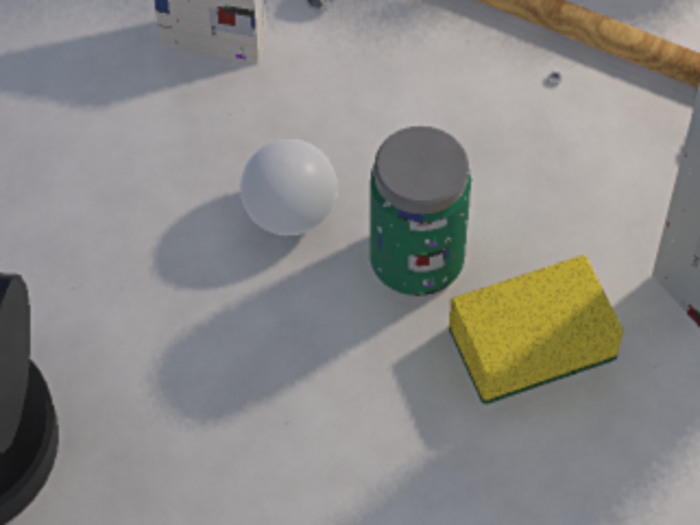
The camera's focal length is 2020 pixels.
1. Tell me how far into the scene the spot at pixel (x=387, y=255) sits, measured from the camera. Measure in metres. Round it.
1.3
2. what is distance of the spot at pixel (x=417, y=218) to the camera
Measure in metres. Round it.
1.3
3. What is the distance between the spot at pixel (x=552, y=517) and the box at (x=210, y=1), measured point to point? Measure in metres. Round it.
0.4
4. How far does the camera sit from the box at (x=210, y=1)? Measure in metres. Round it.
1.4
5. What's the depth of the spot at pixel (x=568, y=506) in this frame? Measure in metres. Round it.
1.3
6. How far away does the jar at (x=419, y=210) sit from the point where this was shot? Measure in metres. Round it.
1.3
